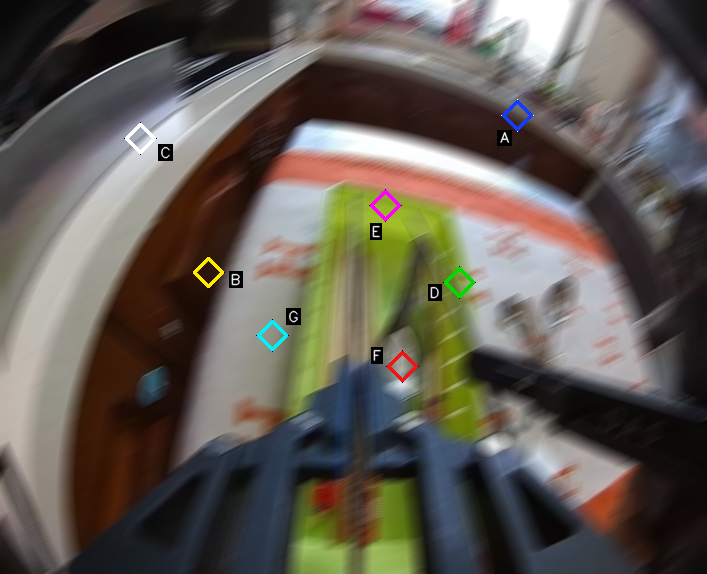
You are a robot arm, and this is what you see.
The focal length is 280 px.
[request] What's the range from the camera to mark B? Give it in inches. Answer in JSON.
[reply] {"result_in": 13.4}
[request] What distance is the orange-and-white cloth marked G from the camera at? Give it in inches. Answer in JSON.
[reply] {"result_in": 8.0}
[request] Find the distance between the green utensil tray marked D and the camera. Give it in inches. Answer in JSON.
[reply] {"result_in": 8.2}
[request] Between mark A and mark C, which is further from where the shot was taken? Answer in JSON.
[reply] {"result": "mark A"}
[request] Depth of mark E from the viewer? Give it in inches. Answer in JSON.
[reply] {"result_in": 10.2}
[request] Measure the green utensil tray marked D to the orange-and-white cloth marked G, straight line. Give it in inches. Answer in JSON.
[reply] {"result_in": 6.0}
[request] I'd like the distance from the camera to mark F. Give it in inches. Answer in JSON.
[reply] {"result_in": 7.9}
